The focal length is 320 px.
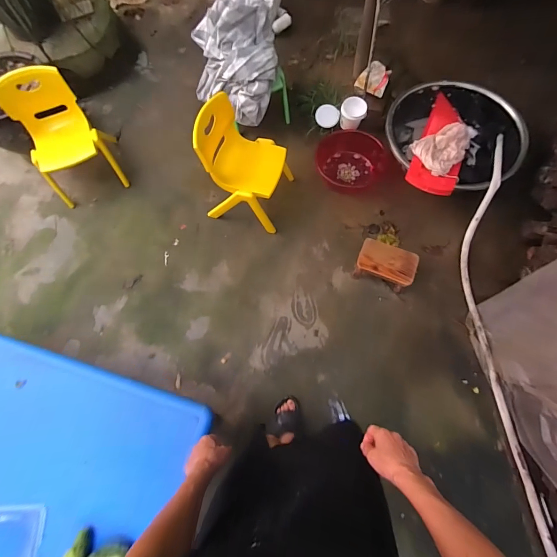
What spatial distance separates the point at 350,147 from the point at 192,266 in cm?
96.8

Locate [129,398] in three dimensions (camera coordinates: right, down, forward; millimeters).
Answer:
(-591, 469, 1283)

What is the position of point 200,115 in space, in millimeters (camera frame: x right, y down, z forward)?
(-290, -602, 1134)

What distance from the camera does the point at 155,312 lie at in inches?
56.17

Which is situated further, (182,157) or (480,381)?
(182,157)

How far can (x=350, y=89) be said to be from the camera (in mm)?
1641

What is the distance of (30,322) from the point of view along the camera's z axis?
4.938ft

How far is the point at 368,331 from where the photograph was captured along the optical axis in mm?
1384

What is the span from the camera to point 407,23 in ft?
6.309

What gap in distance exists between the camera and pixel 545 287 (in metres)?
1.057

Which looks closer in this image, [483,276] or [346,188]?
[483,276]

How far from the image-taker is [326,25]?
1.805 meters

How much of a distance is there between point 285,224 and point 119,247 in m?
0.822

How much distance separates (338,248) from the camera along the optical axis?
1641mm

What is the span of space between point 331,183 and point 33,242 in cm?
147.0

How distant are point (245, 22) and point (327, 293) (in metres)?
1.262

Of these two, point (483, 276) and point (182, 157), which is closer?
point (483, 276)

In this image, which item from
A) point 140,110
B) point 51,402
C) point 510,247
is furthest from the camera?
point 140,110

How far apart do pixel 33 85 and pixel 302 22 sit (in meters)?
1.524

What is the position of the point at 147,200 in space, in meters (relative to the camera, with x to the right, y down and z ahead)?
(-0.681, -0.412, 1.627)

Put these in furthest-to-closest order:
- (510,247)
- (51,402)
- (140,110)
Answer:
1. (140,110)
2. (510,247)
3. (51,402)

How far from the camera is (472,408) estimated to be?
1.274 meters

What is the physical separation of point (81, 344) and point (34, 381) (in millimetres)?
229
